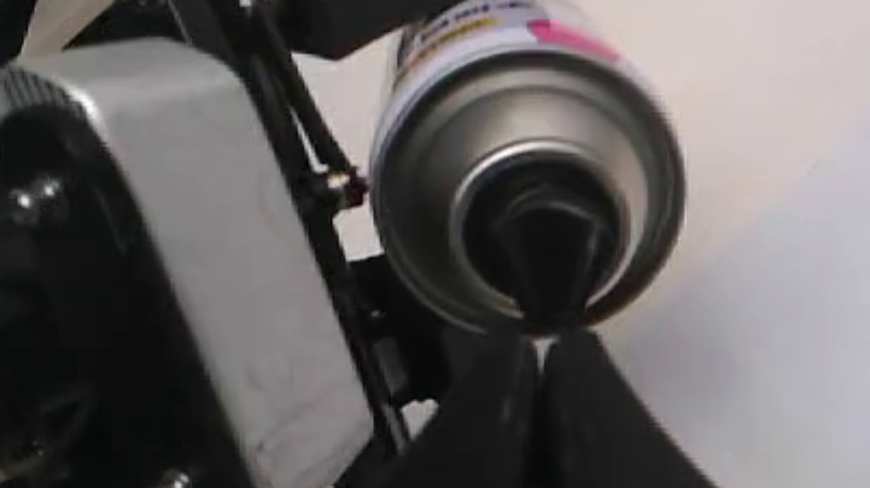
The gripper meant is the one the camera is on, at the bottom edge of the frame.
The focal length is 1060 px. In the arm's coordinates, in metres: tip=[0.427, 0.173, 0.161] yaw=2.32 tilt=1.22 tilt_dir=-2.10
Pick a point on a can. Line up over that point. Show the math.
Can: pixel (527, 178)
Spot straight below the gripper: below the picture
Error right in the picture ≈ -0.009 m
Error up in the picture ≈ 0.058 m
Picture right, in the arm's axes = (cos(yaw), sin(yaw)) = (cos(2.32), sin(2.32)) = (-0.681, 0.732)
Picture up, in the arm's axes = (-sin(yaw), cos(yaw)) = (-0.732, -0.681)
Move = error right * picture right + error up * picture up = -0.009 * (-0.681, 0.732) + 0.058 * (-0.732, -0.681) = (-0.036, -0.046) m
Goal = tip + move = (0.427, 0.173) + (-0.036, -0.046) = (0.391, 0.127) m
Distance to move = sqrt((-0.036)^2 + (-0.046)^2) = 0.058 m
Lined up before the move (within 0.02 m)? 0.058 >= 0.02, so no
